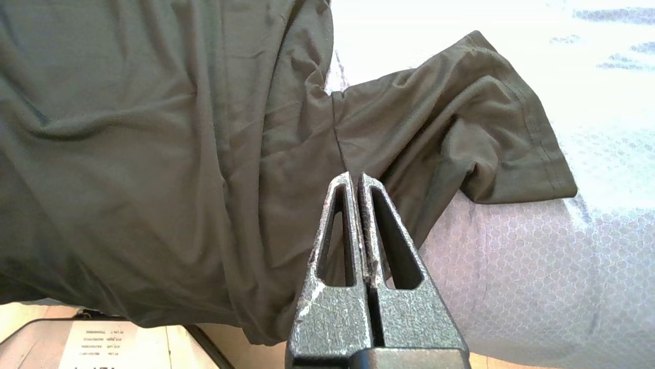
Question: How much distance separates the camera from the shirt located at 154,154?
Answer: About 10.0 in

Question: How much distance separates the camera from the spot at 471,282?
Answer: About 9.6 in

Question: How much distance separates the camera from the spot at 81,160?
Answer: About 9.8 in

Question: How much distance separates the camera from the spot at 146,189?
Answer: About 9.7 in

Question: How much distance separates the camera from the spot at 629,341?
Answer: About 9.9 in

